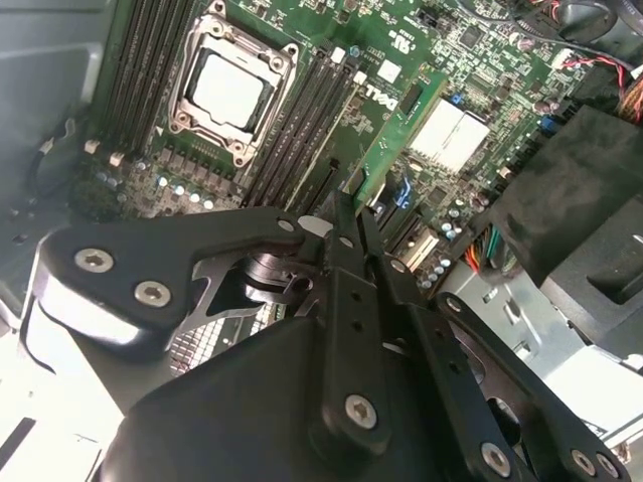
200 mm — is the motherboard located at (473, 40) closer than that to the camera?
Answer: Nope
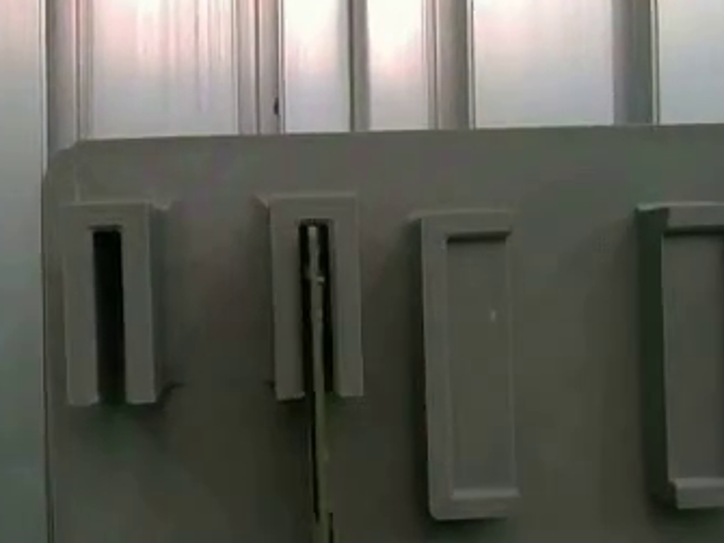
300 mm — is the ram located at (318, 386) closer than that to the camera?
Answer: Yep
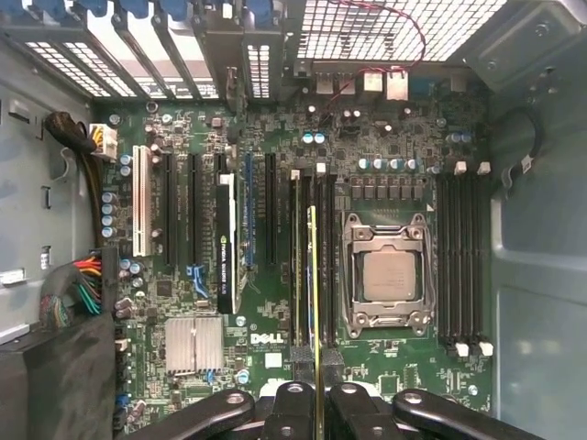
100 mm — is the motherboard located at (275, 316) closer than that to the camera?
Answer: Nope
